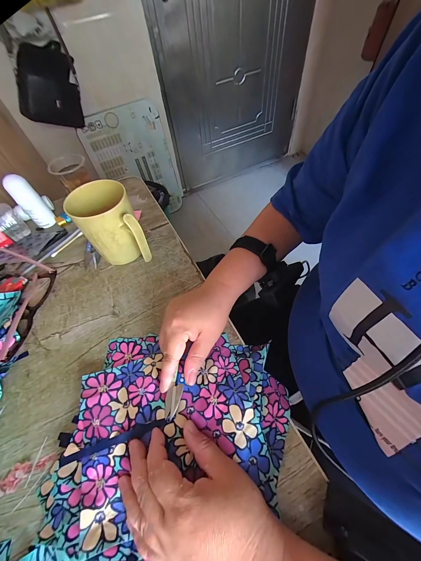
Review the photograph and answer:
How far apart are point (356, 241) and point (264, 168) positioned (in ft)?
5.783

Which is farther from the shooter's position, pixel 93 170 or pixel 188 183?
pixel 188 183

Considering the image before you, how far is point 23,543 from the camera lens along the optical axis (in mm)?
206

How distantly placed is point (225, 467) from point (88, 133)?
50.25 inches

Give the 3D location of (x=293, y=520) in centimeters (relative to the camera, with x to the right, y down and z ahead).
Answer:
(7.4, 21.5, 20.4)

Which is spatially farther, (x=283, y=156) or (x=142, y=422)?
(x=283, y=156)

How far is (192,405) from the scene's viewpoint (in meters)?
0.249

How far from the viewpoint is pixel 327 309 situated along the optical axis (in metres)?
0.215

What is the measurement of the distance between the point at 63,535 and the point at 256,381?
21.3 cm

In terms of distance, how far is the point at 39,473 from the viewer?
235 mm

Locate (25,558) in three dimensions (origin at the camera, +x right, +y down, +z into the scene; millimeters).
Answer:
(-160, 242, 199)

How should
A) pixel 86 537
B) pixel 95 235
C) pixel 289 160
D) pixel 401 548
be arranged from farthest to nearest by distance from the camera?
1. pixel 289 160
2. pixel 95 235
3. pixel 86 537
4. pixel 401 548

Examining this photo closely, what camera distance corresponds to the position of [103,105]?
3.329 feet

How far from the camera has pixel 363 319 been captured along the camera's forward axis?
6.81 inches

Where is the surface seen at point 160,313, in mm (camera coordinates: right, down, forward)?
(-72, 47, 328)

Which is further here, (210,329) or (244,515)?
(210,329)

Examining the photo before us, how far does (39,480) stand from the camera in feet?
0.758

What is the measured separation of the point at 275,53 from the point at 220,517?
2.086 metres

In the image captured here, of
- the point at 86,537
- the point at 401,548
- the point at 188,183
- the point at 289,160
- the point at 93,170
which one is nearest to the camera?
the point at 401,548

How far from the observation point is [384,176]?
168 mm

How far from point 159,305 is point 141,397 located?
0.403ft

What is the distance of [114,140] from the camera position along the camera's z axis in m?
1.092

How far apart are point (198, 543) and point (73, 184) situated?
0.529 m
